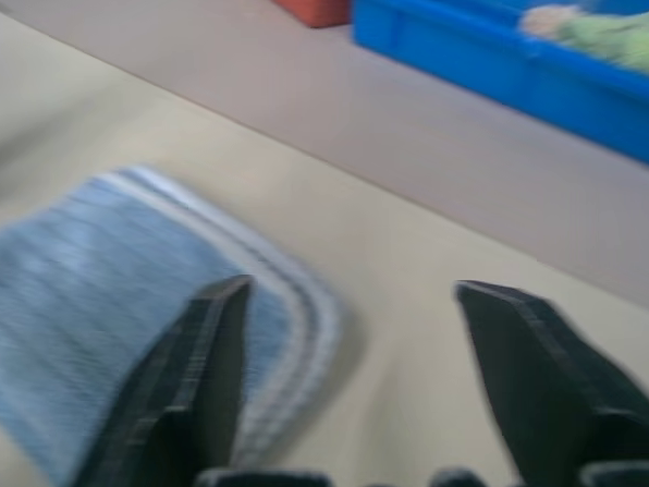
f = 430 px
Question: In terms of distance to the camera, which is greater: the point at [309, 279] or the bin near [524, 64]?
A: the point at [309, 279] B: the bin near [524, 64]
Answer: B

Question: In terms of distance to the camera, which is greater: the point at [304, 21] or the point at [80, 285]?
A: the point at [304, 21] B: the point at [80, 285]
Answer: A

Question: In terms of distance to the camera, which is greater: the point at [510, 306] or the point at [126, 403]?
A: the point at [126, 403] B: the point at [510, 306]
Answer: B

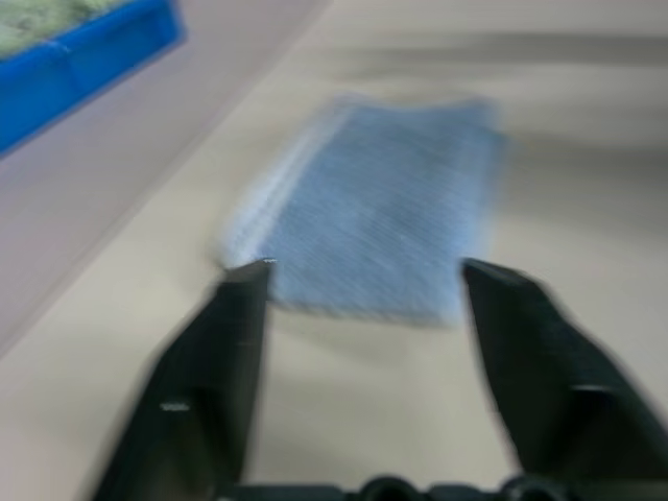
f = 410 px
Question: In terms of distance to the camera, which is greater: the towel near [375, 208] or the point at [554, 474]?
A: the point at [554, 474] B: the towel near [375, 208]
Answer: B

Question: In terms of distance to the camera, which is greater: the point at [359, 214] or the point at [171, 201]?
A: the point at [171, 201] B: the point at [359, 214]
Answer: A

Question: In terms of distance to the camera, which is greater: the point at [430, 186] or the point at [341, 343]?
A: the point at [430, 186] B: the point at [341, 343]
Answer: A

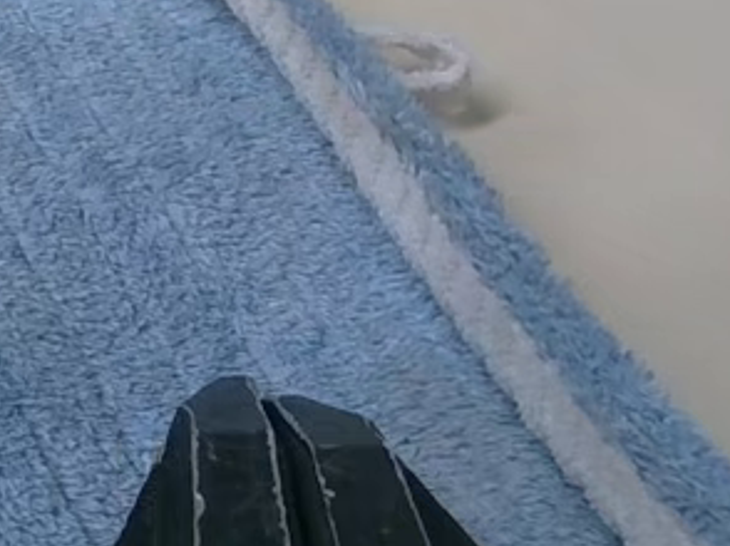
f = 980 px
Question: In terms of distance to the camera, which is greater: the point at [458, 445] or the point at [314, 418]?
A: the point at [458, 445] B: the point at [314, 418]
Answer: A

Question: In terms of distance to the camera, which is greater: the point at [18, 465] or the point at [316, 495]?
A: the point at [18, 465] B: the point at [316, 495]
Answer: A

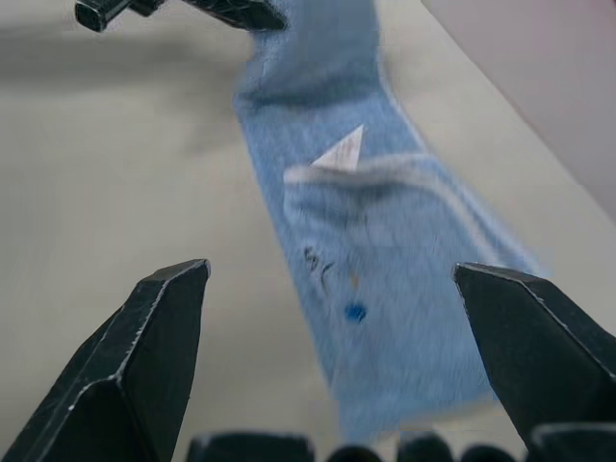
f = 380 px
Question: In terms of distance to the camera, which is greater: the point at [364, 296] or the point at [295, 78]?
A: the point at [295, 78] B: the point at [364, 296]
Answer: A

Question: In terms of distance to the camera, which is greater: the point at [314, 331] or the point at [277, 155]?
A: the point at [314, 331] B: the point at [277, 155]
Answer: B

